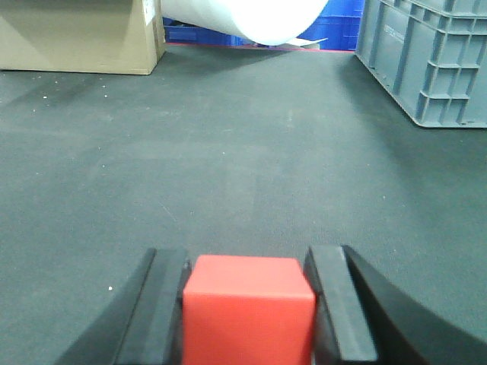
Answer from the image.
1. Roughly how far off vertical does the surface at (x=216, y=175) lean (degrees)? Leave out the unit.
90
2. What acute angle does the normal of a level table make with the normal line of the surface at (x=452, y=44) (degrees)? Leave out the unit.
87
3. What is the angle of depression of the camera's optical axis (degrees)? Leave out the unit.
35
